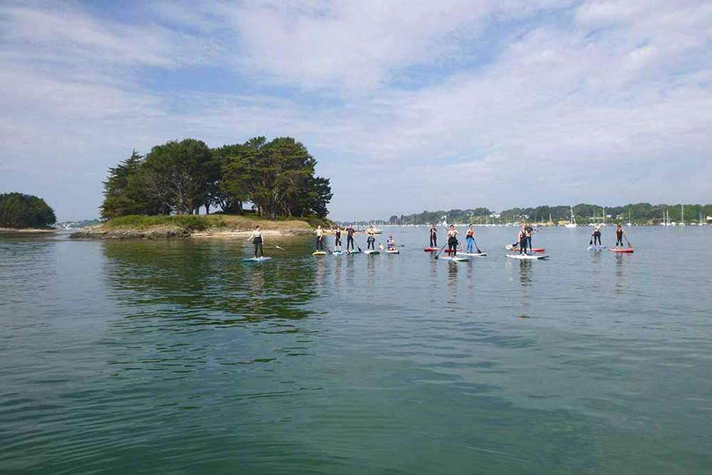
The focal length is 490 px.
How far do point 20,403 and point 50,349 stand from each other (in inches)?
159

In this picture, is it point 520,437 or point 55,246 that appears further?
point 55,246

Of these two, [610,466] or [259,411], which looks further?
[259,411]

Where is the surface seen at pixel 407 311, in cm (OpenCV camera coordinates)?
(174, 249, 1659)

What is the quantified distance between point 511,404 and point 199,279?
21009 mm

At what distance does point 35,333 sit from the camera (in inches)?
543

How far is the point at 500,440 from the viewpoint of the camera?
6770 millimetres

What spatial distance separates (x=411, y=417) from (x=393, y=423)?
380 millimetres

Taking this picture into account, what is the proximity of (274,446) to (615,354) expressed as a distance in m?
8.17

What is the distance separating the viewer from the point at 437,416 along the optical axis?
24.9ft

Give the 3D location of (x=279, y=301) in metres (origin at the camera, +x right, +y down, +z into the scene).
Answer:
(-2.95, 2.46, 19.02)

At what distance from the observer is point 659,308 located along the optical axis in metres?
16.7

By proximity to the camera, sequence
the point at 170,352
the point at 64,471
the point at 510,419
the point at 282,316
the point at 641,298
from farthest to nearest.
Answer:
the point at 641,298, the point at 282,316, the point at 170,352, the point at 510,419, the point at 64,471

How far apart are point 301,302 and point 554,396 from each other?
38.5 ft

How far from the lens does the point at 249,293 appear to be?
21312 mm

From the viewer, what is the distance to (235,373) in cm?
991

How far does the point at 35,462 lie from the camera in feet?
20.6

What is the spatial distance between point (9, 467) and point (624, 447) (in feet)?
25.8

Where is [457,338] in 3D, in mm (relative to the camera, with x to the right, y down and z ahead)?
(2603, 2577, 12648)

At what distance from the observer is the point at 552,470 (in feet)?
19.6

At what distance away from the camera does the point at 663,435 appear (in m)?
6.86

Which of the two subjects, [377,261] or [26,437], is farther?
[377,261]

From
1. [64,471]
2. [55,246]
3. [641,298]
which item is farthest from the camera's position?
[55,246]
